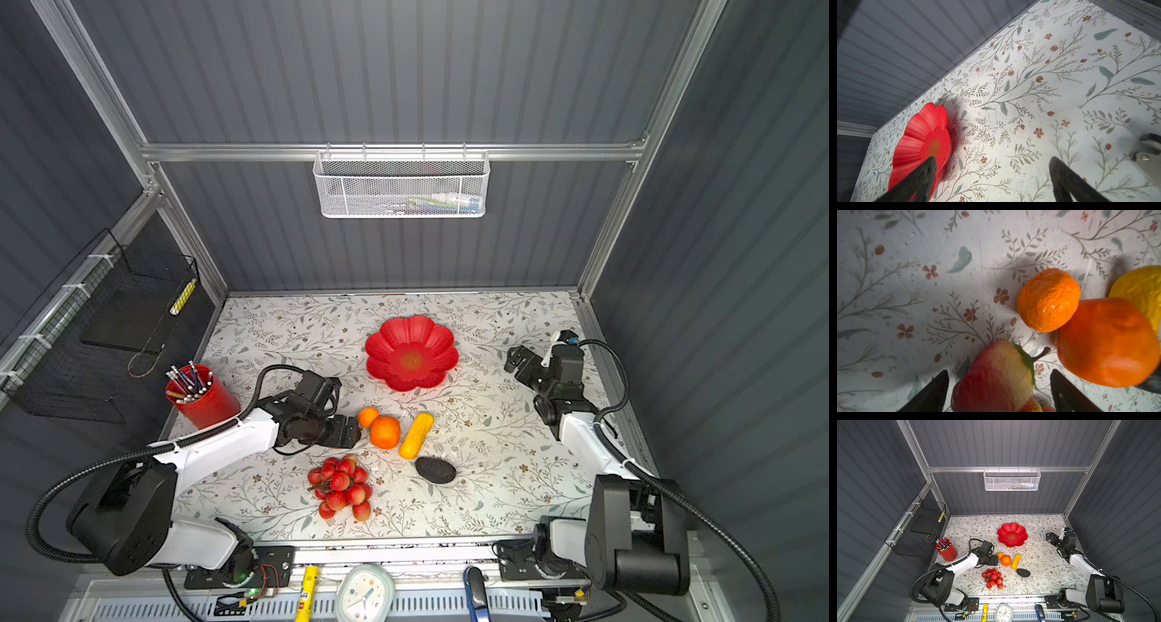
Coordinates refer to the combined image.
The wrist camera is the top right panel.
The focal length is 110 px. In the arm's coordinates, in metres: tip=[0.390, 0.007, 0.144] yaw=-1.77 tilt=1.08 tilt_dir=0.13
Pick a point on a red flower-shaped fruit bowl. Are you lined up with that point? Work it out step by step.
Red flower-shaped fruit bowl: pixel (921, 140)
Going straight down, the gripper lands at: (1032, 164)
Error right in the image ≈ -0.352 m
Error up in the image ≈ 0.073 m
Image right, in the arm's axes = (cos(yaw), sin(yaw)) = (cos(-1.77), sin(-1.77)) = (-0.198, -0.980)
Image up, in the arm's axes = (-sin(yaw), cos(yaw)) = (0.980, -0.198)
Move = error right × image right + error up × image up = -0.352 × (-0.198, -0.980) + 0.073 × (0.980, -0.198) = (0.141, 0.331) m
New position = tip + move = (0.390, 0.007) + (0.141, 0.331) = (0.531, 0.338) m
Distance to move = √(0.141² + 0.331²) = 0.360 m
Lined up (within 0.02 m)? 0.360 ≥ 0.02, so no
